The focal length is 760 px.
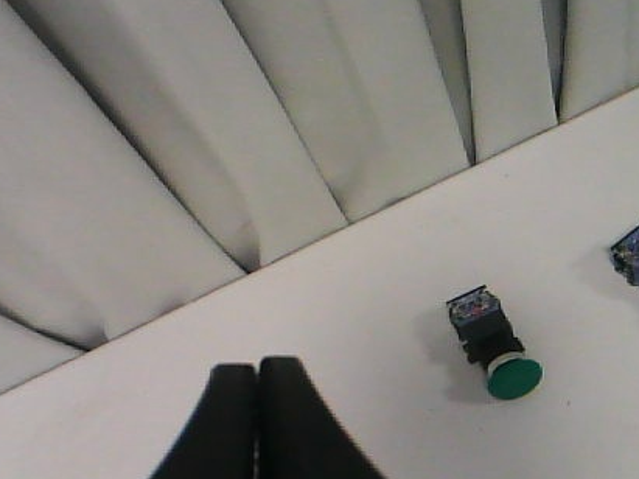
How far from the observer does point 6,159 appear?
0.479 m

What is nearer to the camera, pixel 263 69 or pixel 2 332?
pixel 263 69

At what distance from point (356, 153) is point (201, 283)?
0.593 ft

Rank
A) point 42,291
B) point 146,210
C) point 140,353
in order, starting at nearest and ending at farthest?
point 146,210
point 42,291
point 140,353

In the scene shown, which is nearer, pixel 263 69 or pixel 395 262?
pixel 263 69

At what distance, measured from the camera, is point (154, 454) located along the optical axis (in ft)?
2.006

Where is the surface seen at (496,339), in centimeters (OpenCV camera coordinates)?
(12.2, 6.9, 53.9)

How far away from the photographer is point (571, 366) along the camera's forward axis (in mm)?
540

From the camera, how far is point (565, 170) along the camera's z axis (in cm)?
64.2

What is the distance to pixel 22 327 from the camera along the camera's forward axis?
0.628 metres

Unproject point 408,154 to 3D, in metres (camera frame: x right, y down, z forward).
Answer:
(0.071, -0.068, 0.614)

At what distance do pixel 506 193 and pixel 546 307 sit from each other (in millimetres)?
112

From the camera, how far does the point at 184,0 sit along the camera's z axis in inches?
16.78

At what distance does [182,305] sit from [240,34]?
0.291 metres

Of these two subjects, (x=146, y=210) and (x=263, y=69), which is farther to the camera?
(x=146, y=210)

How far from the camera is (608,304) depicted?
1.824 ft

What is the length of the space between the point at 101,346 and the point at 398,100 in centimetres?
35.1

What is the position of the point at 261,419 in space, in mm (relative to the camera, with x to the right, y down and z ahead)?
(-8, 24, 102)

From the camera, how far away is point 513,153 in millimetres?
661

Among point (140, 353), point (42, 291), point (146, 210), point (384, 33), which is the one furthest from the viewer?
point (140, 353)

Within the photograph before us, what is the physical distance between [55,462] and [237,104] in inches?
13.91

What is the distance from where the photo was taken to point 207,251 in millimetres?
625
